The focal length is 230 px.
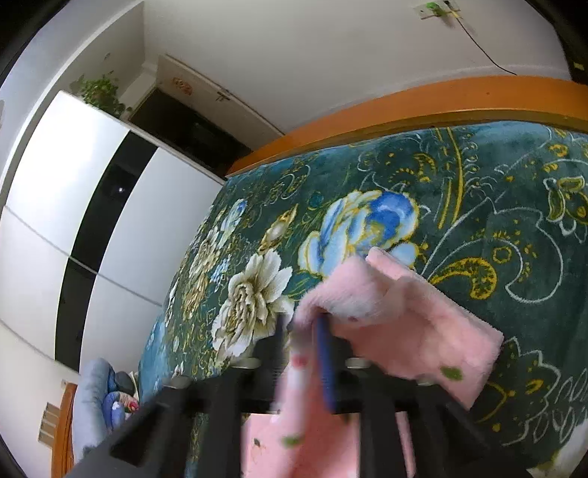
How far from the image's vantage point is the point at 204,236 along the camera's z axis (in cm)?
105.7

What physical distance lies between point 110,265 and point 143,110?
2.355 meters

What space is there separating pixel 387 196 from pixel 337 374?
0.823 ft

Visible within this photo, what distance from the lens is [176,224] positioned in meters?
1.512

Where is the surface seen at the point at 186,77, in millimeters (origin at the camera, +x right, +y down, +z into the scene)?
(-1273, -1959, 2027)

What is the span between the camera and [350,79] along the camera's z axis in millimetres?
1419

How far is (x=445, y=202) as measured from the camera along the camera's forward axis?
20.2 centimetres

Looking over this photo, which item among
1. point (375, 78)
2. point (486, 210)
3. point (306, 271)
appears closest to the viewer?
point (486, 210)

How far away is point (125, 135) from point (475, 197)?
6.173ft

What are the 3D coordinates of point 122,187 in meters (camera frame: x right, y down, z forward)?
(-1.211, -0.398, 1.267)

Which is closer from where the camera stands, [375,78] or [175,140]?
[375,78]

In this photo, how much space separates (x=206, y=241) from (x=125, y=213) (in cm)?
89.0

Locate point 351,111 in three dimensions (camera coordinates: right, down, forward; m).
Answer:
(0.132, -0.301, 0.469)

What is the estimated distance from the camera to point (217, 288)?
1.949ft

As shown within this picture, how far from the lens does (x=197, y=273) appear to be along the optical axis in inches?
34.14

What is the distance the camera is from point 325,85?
159.9 centimetres

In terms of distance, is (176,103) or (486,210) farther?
(176,103)

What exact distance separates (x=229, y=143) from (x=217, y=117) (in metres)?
0.504

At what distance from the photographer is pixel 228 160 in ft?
10.350

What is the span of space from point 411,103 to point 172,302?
1.223m

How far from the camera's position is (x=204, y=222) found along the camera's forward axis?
1.222 meters

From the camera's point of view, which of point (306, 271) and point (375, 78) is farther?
point (375, 78)

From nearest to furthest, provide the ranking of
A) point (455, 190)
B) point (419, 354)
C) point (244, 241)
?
1. point (419, 354)
2. point (455, 190)
3. point (244, 241)
